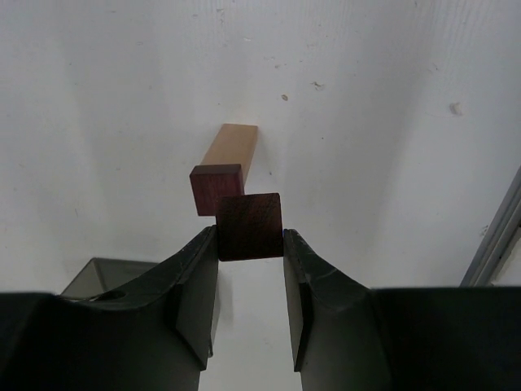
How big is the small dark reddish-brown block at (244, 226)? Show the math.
Physical size ≈ 2.9 cm
Edges: (217, 229), (281, 224)
Apparent size = sqrt((281 - 217)^2 + (229 - 224)^2) = 64 px
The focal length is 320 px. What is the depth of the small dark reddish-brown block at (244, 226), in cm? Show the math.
Distance from the camera = focal length * physical size / apparent size = 320 * 2.9 / 64 = 14.5 cm
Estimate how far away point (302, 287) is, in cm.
8.1
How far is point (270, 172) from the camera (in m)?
0.30
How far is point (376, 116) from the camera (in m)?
0.26
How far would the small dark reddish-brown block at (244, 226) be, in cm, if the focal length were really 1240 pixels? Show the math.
Distance from the camera = focal length * physical size / apparent size = 1240 * 2.9 / 64 = 56.2 cm
